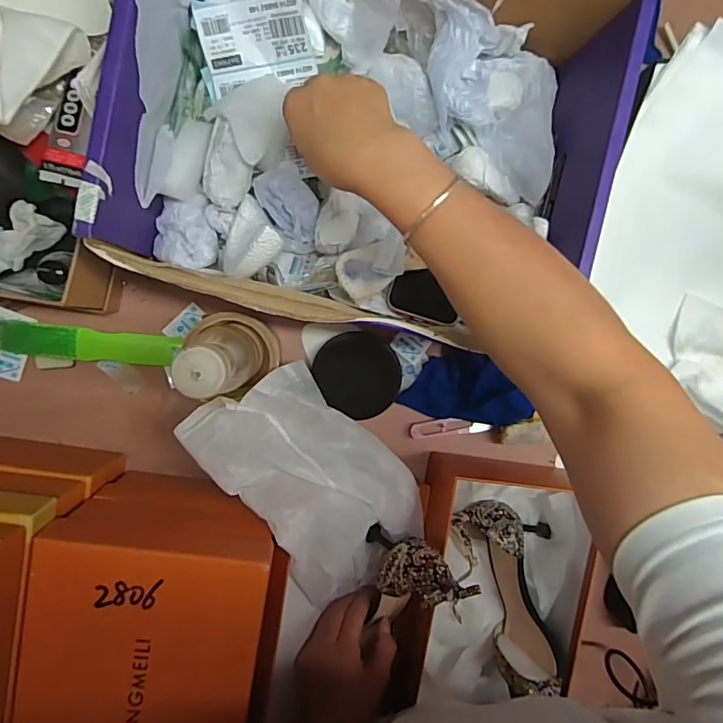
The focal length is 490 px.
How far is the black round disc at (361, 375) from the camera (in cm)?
53.1
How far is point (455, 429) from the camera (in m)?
0.554
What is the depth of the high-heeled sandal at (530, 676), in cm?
52.8
